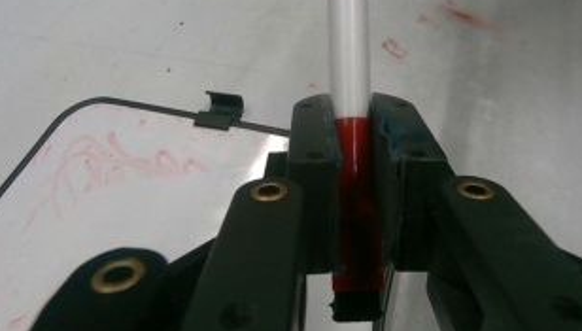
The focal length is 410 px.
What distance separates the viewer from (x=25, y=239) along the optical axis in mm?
165

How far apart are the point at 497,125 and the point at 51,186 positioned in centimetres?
18.9

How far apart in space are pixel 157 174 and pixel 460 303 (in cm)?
13.5

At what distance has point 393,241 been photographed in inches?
3.21

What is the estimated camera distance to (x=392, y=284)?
137 millimetres

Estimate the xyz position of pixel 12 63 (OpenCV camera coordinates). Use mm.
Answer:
(-148, -55, 230)

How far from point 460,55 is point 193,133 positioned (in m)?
0.131

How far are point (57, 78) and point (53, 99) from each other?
0.050ft

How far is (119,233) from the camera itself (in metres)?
0.160

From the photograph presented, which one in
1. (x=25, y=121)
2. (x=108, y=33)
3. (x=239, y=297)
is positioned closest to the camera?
(x=239, y=297)

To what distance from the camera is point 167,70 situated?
212mm

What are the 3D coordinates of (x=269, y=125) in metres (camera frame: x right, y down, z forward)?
(-0.009, -0.018, 0.184)

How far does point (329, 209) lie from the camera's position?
0.081 m

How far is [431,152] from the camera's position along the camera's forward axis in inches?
3.14

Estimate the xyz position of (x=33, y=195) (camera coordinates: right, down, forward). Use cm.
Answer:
(-10.4, 1.2, 17.5)

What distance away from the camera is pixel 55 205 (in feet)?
0.562

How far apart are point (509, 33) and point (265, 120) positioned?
0.132 metres

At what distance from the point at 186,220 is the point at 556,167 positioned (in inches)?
5.76

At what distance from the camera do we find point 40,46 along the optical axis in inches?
9.27

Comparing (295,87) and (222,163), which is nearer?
(222,163)

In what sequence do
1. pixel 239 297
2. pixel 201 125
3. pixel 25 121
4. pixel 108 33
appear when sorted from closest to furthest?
pixel 239 297
pixel 201 125
pixel 25 121
pixel 108 33

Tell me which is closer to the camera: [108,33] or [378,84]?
[378,84]

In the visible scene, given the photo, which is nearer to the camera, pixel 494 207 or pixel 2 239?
pixel 494 207
